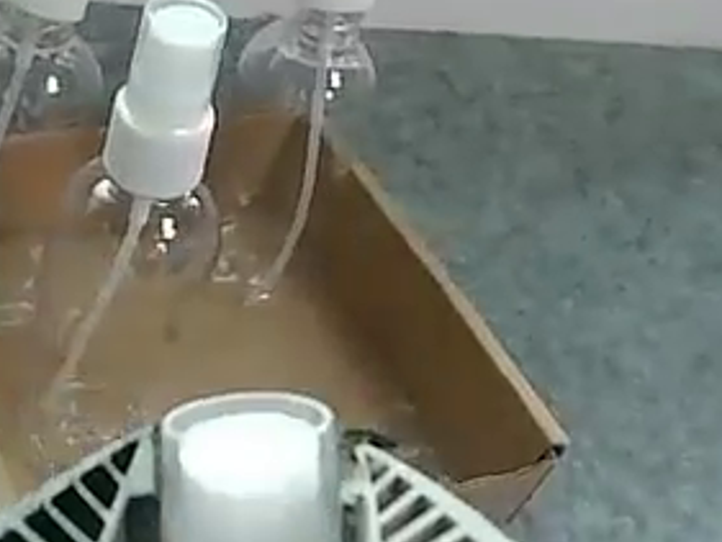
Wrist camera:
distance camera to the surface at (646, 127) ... 51 centimeters
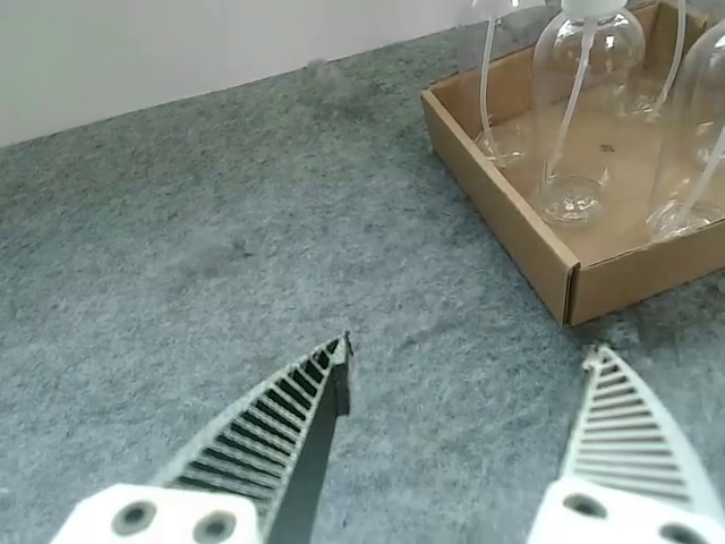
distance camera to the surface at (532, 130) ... 31 centimeters
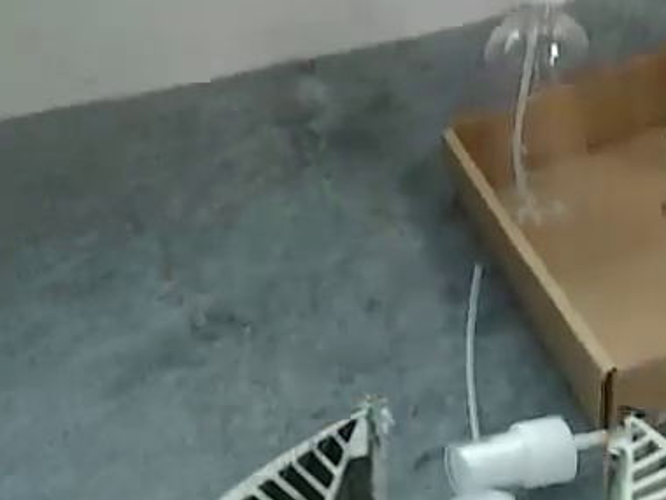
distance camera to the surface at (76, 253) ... 42 centimeters
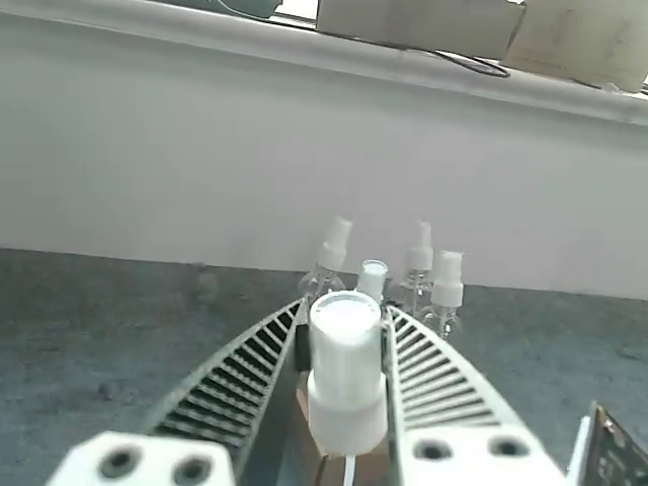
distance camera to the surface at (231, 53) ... 42 centimeters
